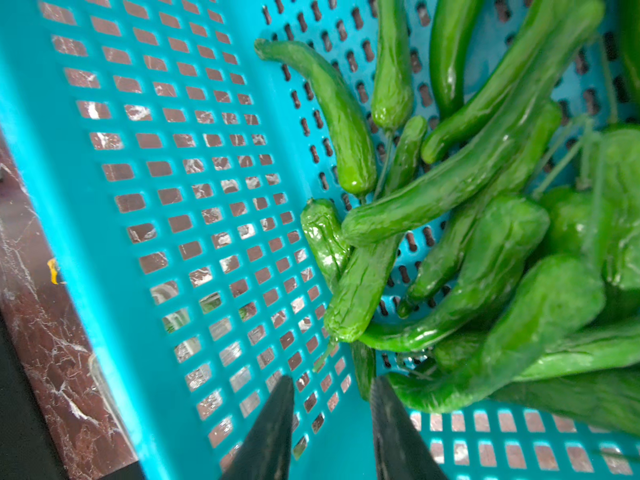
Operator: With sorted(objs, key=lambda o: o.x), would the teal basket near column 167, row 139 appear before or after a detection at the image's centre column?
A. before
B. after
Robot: A. before
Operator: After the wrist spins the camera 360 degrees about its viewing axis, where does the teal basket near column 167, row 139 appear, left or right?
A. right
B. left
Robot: B. left
